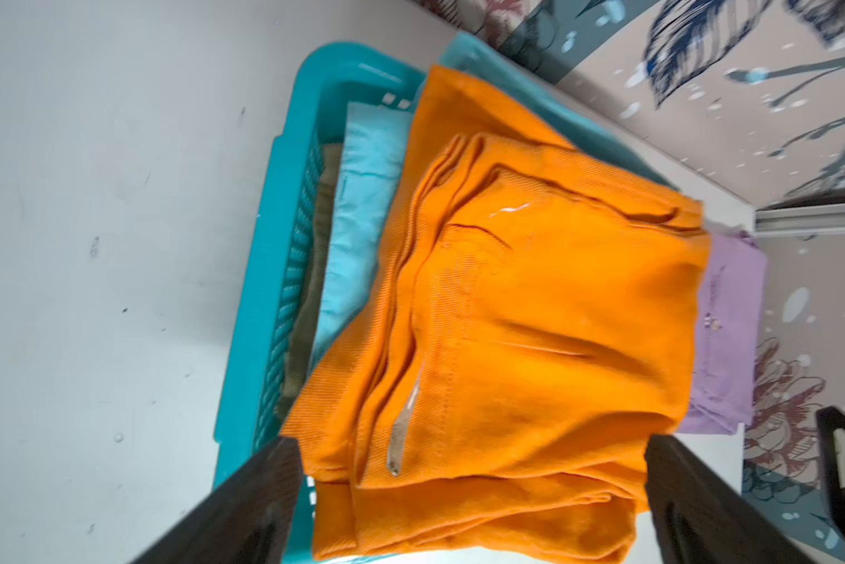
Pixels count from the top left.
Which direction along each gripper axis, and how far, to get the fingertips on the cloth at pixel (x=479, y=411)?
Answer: right: 0.002 metres, down: 0.108 metres, forward: 0.102 metres
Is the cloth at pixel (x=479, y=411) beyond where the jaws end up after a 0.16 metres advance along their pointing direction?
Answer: no
